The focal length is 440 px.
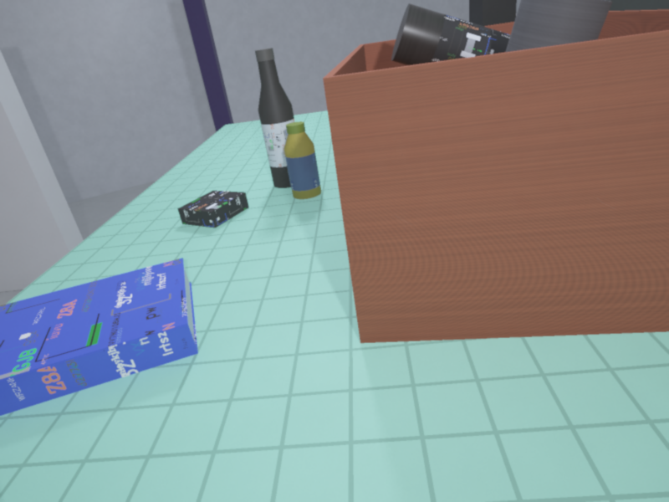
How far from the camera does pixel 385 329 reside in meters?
0.380

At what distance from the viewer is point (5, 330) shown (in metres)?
0.427

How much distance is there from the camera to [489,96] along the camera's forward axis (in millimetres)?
285

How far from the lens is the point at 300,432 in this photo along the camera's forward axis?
312 millimetres

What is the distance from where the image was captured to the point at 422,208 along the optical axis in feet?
1.068

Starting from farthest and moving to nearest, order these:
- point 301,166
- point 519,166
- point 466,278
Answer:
point 301,166, point 466,278, point 519,166

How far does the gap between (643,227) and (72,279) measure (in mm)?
633

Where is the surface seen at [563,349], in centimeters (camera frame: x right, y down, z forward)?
(18.0, 7.7, 34.9)

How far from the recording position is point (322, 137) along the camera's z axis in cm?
113.8

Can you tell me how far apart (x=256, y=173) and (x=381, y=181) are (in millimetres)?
645

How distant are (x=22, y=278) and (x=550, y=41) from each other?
2.307 meters

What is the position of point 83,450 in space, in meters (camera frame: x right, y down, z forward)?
(-0.184, 0.146, 0.325)

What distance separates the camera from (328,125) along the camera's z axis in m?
1.272

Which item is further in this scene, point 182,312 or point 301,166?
point 301,166

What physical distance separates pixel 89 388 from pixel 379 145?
32.1 centimetres

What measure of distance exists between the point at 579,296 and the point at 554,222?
69mm

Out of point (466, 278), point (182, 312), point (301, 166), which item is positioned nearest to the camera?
point (466, 278)

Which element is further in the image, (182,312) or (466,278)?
(182,312)

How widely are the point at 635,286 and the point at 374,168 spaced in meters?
0.217

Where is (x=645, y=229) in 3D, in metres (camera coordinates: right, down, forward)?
(0.220, -0.015, 0.314)

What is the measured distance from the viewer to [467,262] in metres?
0.342

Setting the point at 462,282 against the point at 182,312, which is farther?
the point at 182,312

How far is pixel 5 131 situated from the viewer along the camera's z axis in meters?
1.711
